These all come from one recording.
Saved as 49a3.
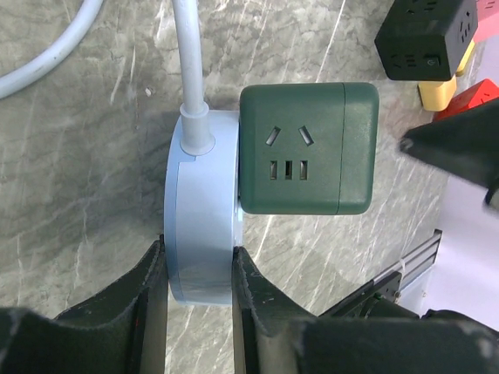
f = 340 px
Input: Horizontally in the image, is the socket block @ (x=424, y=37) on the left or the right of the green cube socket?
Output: Right
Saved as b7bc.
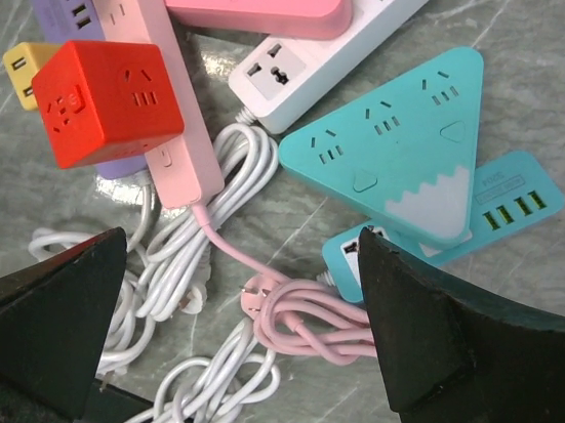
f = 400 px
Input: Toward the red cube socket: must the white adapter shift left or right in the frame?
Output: Left
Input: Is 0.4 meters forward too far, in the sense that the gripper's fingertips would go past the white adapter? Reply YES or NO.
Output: YES
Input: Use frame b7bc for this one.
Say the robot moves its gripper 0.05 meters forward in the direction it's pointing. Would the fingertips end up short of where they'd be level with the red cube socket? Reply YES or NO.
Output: YES
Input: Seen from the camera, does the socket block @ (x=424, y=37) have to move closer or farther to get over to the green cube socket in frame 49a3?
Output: Closer
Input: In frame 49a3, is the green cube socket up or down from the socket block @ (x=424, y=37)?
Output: Down
